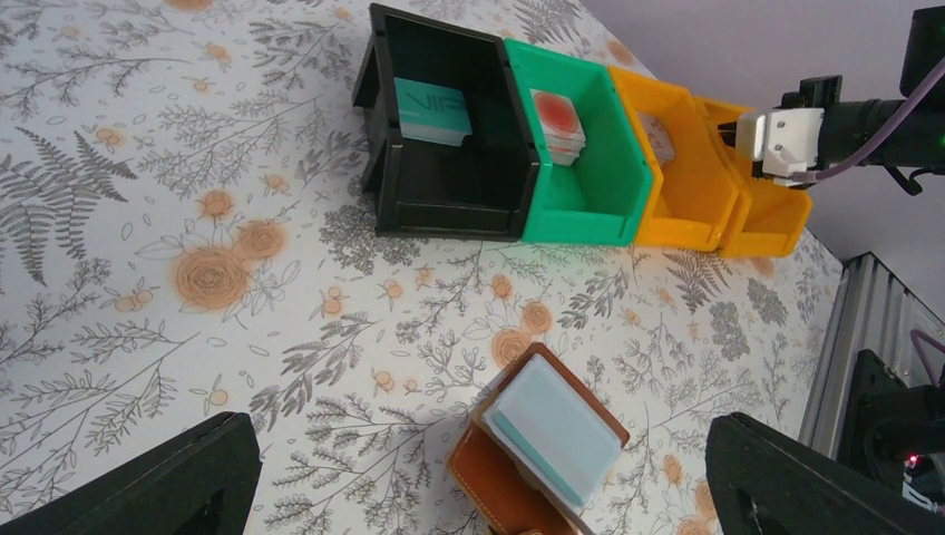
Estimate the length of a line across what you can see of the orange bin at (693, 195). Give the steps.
True size ≈ 18.4 cm
Edges: (668, 83), (692, 249)
Apparent size = √((692 − 668)² + (249 − 83)²) = 168 px
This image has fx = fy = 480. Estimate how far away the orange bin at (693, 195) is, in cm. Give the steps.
Distance = focal length × true size ÷ apparent size = 480 × 18.4 ÷ 168 = 52.6 cm
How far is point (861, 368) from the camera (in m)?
0.549
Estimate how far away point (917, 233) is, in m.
0.661
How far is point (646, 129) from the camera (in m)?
0.528
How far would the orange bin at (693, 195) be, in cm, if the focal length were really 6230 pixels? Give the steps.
Distance = focal length × true size ÷ apparent size = 6230 × 18.4 ÷ 168 = 682.3 cm
